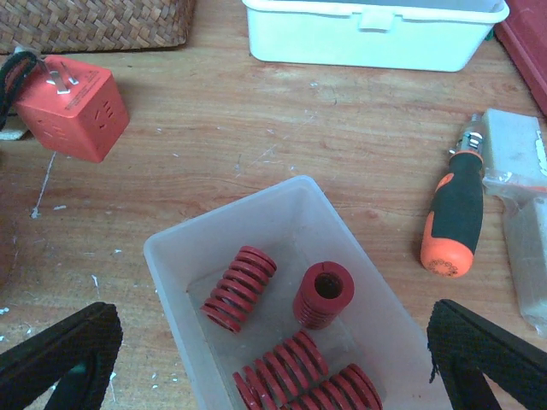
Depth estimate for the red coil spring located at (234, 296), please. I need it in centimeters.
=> 21.0 centimeters
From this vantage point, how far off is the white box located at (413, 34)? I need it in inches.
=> 13.4 inches
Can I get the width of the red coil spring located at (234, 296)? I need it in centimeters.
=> 2.7 centimeters
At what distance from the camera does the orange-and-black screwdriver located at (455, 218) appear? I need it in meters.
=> 0.240 meters
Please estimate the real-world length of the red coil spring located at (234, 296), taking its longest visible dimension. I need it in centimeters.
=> 5.2 centimeters
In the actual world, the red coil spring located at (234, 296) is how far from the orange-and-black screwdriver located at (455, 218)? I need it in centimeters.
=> 16.7 centimeters
